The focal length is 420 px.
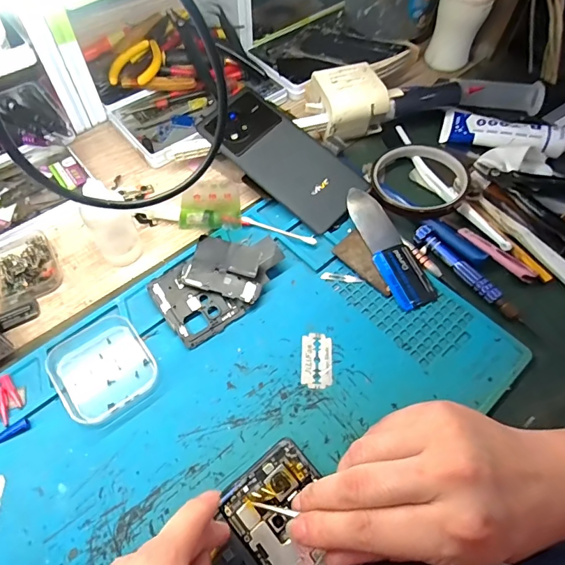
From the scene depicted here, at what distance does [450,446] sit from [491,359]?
139 millimetres

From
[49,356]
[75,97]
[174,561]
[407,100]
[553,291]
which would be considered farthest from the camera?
[407,100]

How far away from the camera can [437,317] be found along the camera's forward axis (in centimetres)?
33.7

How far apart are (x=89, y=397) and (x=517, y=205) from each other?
396mm

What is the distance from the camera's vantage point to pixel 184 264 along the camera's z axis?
339mm

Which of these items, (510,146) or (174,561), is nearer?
(174,561)

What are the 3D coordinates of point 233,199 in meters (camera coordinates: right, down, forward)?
(-0.046, -0.076, 0.385)

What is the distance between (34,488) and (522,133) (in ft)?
1.66

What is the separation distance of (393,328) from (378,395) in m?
0.06

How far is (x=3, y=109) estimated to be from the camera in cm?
44.7

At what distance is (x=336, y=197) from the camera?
38.4cm

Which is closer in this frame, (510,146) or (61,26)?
(61,26)

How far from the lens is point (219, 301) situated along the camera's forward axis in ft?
1.09

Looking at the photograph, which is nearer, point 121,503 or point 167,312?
point 121,503

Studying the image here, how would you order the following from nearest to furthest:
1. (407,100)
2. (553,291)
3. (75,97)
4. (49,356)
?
(49,356), (553,291), (75,97), (407,100)

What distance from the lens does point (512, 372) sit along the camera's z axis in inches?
12.29

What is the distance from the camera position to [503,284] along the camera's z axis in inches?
13.61

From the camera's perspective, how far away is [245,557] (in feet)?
0.80

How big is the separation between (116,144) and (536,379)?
0.44 meters

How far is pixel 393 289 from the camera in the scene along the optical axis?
1.132ft

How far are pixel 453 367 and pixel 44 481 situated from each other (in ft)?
0.95

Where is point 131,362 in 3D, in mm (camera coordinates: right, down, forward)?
(-111, 58, 306)

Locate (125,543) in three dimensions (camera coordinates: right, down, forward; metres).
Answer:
(-0.094, 0.156, 0.251)
